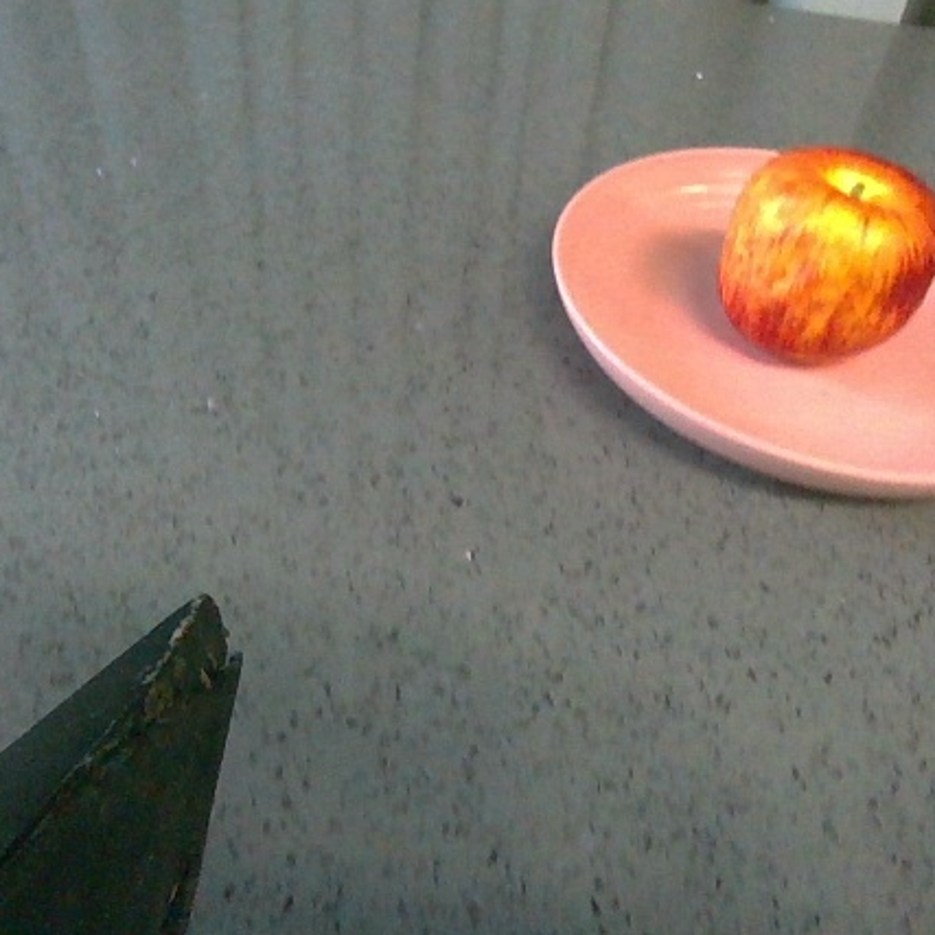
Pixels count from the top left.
**Seen through the front of a slide of this image, which side holds the apple, left or right?**
right

**If you ran np.flipud on the photo, which side would the apple appear on, right or left?**
right

